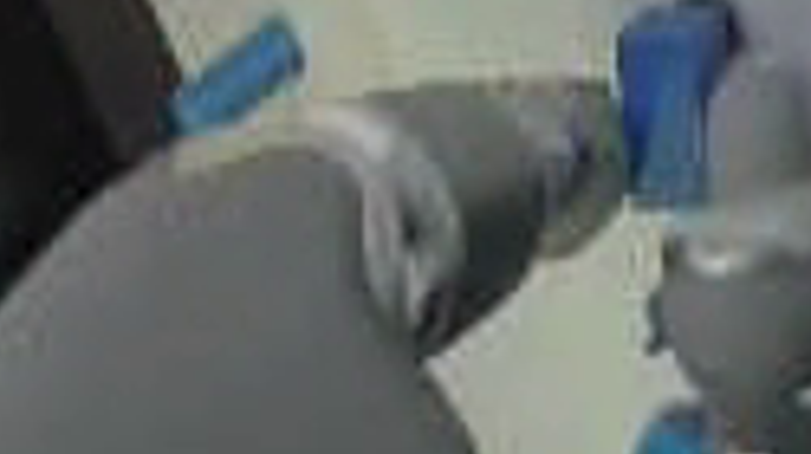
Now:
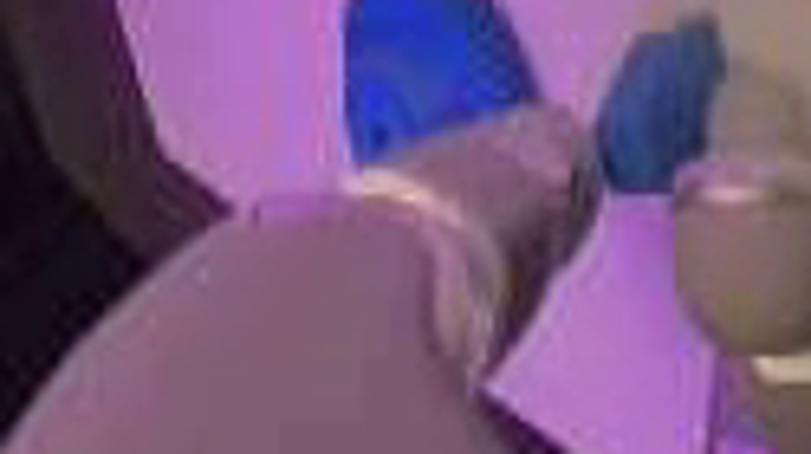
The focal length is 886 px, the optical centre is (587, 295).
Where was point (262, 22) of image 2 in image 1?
[526, 407]
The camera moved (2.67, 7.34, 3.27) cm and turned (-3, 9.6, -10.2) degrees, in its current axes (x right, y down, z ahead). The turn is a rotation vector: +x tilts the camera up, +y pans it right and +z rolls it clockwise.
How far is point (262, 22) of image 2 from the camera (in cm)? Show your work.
Match in image 1: (526, 407)
Lens distortion: too large to triangulate
Depth ~ 25.6 cm
